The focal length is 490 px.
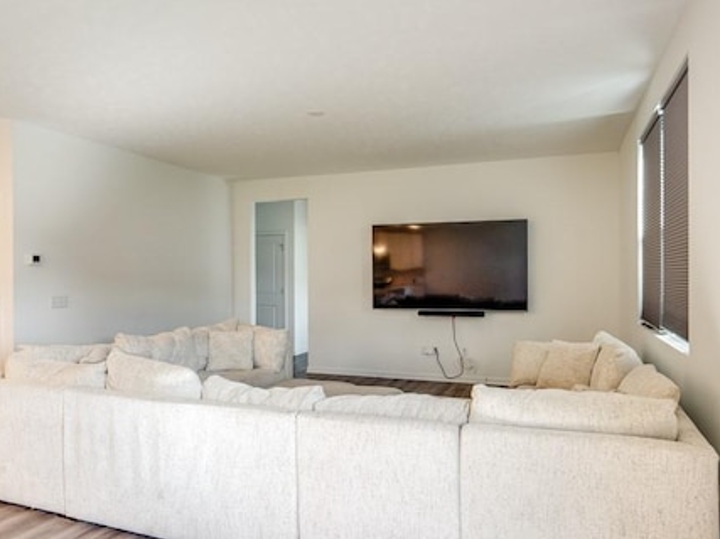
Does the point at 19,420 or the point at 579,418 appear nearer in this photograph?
the point at 579,418

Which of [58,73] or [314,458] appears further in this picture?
[58,73]

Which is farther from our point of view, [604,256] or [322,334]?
[322,334]

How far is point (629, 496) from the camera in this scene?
1577mm

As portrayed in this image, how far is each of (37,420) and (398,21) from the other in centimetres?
283

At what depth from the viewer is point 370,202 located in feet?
20.5

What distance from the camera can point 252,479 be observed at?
2.15 meters

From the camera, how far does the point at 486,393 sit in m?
1.93

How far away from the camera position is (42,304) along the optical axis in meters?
4.51

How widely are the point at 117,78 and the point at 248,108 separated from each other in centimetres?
91

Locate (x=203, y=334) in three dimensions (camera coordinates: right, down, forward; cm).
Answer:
(-143, 60, 458)

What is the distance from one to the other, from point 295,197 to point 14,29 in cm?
415

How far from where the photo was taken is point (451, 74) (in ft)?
10.4

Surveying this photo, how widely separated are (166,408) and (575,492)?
1.80 m

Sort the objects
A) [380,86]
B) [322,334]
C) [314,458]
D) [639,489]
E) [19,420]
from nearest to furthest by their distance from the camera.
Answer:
[639,489] → [314,458] → [19,420] → [380,86] → [322,334]

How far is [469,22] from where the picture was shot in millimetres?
2498

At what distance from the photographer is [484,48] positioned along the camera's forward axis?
2.77 m

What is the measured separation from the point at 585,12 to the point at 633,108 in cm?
170

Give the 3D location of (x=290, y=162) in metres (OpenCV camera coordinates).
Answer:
(-0.78, -1.24, 5.75)

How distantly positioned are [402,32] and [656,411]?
217cm

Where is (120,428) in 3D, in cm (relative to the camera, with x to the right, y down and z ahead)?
(-116, 78, 245)

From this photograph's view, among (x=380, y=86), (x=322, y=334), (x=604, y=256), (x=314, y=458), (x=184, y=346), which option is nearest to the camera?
(x=314, y=458)

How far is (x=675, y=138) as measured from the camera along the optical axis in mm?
2673
